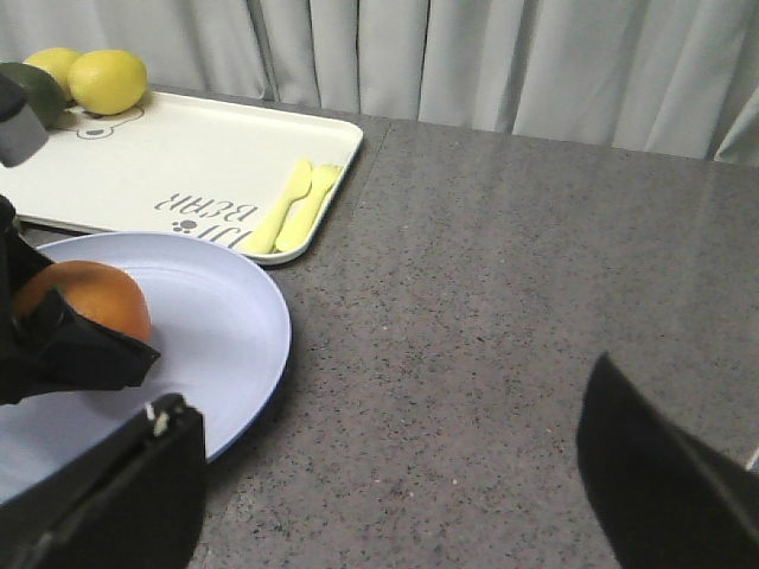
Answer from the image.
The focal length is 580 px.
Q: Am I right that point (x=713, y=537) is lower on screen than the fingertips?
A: Yes.
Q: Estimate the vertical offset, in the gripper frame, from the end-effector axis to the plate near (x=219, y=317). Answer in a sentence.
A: Shift 100 mm down.
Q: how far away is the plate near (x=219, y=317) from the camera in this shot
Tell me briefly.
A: About 401 mm.
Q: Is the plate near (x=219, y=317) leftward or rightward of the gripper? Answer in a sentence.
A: Pretty sure it's left.
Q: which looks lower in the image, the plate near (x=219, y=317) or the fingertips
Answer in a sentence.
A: The fingertips are lower in the image.
